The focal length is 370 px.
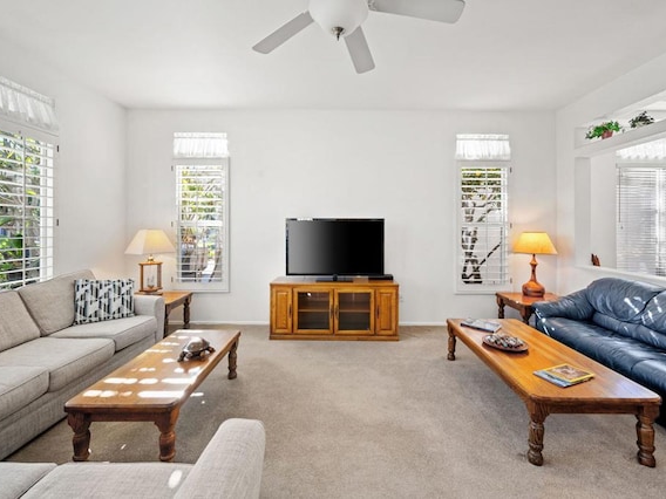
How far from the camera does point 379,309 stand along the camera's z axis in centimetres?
429

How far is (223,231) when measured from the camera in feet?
15.9

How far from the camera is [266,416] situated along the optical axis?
8.34 ft

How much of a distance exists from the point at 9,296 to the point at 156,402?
188cm

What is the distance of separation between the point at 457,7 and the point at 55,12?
2815 mm

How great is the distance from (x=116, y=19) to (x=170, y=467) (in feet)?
10.0

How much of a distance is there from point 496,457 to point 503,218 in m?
3.45

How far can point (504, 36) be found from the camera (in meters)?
2.93

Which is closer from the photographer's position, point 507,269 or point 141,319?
point 141,319

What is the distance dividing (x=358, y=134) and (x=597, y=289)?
322cm

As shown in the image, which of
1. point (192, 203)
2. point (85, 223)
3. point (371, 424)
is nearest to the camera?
point (371, 424)

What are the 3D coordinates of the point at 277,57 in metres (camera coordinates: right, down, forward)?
(-0.51, -1.75, 3.37)

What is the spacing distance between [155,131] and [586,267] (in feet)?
18.6

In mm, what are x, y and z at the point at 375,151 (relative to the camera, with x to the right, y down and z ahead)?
(566, -1288, 4833)

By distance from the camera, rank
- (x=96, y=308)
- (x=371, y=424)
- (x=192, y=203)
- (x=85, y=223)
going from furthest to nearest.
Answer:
1. (x=192, y=203)
2. (x=85, y=223)
3. (x=96, y=308)
4. (x=371, y=424)

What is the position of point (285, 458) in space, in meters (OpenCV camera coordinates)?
(-0.26, 1.17, 2.07)

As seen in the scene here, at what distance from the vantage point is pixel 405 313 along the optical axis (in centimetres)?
490

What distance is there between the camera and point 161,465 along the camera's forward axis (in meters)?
1.34

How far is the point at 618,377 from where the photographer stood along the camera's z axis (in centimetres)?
220

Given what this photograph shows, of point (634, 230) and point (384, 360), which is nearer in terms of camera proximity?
point (384, 360)

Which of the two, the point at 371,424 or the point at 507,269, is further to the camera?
the point at 507,269

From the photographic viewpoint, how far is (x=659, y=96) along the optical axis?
341 centimetres

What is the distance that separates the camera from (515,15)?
2640 mm
